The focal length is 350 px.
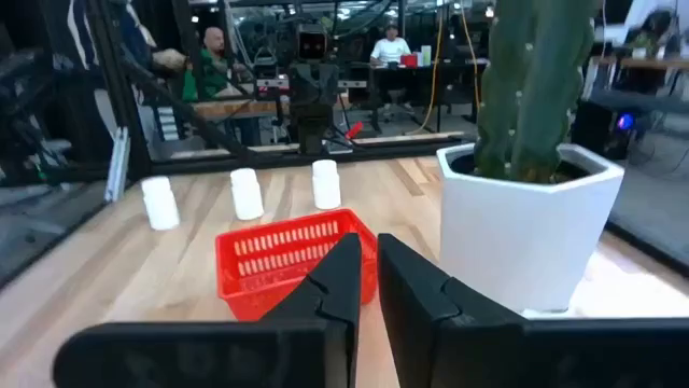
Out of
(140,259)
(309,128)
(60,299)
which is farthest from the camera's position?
(309,128)

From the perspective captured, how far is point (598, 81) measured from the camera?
3.256 meters

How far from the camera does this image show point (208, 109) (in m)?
1.673

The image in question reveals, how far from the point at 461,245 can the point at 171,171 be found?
2.116 ft

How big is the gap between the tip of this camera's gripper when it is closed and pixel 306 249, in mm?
297

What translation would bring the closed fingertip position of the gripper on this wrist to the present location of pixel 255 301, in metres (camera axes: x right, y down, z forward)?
(-0.083, 0.070, 0.177)

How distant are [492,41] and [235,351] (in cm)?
28.0

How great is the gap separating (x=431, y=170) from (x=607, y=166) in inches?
16.41

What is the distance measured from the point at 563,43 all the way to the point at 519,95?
40 mm

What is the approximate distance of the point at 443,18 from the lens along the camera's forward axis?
3.833 m

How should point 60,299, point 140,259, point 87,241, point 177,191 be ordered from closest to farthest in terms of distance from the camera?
point 60,299, point 140,259, point 87,241, point 177,191

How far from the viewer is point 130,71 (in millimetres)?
661

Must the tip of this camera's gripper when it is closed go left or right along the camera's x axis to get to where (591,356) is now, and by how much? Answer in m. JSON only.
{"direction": "right", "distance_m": 0.016}

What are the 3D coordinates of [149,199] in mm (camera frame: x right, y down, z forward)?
(-275, 9, 494)

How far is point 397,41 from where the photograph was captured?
3487 millimetres

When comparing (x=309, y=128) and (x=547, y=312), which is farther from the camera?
(x=309, y=128)

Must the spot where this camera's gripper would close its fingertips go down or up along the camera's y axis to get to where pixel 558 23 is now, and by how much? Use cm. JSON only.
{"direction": "up", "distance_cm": 12.8}

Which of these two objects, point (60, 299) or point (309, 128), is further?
point (309, 128)

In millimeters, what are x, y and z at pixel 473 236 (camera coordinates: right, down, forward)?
(104, 35, 282)

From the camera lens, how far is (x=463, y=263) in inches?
11.82

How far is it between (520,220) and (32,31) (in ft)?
12.200

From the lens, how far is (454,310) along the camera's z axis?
62 mm

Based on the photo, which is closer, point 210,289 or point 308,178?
point 210,289

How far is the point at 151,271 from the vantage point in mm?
413

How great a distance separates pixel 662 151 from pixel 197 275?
149.12 inches

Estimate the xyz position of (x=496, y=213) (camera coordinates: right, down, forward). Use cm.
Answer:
(11.4, 1.5, 26.1)

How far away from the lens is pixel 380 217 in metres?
0.517
